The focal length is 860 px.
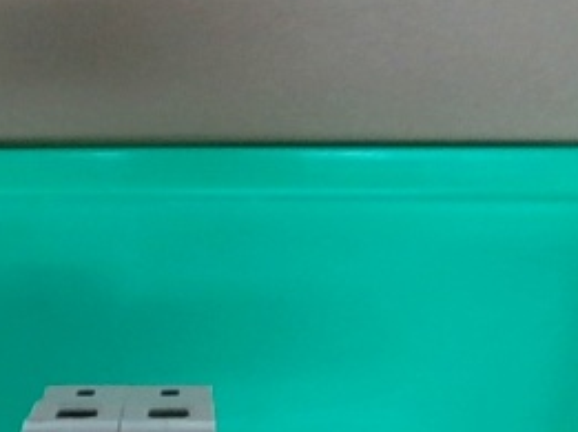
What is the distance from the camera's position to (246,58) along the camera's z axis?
0.937 feet

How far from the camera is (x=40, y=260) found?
297 mm

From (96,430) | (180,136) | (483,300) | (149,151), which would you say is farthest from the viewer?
(483,300)

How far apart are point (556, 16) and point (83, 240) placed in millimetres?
170

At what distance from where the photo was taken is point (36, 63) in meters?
0.28

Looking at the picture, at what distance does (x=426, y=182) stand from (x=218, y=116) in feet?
0.23

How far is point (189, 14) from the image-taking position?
280mm

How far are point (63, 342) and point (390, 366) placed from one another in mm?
122

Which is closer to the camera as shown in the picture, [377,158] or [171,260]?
[377,158]

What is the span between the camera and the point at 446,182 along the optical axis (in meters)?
0.28

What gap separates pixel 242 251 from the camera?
30.3cm

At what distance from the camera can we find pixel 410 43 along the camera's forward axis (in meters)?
0.29

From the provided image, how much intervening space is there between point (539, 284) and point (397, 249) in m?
0.05

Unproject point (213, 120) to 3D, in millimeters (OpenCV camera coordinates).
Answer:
(-26, -31, 290)

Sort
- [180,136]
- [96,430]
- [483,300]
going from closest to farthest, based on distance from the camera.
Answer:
[96,430] < [180,136] < [483,300]

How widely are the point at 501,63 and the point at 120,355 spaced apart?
0.16 meters

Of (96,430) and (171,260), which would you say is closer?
(96,430)

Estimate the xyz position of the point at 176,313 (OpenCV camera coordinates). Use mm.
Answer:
(-41, 35, 308)

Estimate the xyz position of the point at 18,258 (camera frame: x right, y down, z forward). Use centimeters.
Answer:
(-9.6, 1.4, 29.6)

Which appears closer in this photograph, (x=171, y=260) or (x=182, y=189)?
(x=182, y=189)

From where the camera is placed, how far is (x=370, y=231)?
1.004ft

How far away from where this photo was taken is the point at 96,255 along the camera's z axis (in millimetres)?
298

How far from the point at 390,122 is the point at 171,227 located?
81mm
